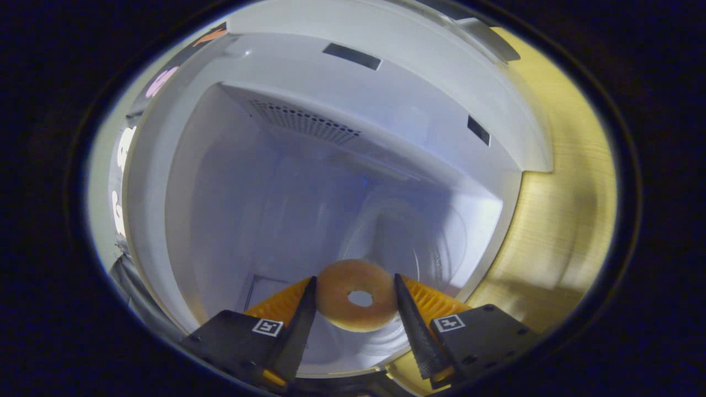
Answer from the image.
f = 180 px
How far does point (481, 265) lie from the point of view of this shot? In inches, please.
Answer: Close to 3.7 in.
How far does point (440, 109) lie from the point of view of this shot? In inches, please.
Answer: Close to 2.4 in.
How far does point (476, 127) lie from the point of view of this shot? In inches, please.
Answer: Close to 2.7 in.
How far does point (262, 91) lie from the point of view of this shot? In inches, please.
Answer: Close to 1.9 in.
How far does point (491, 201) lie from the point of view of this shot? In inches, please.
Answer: Close to 3.7 in.
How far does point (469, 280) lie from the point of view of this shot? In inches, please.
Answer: Close to 3.7 in.
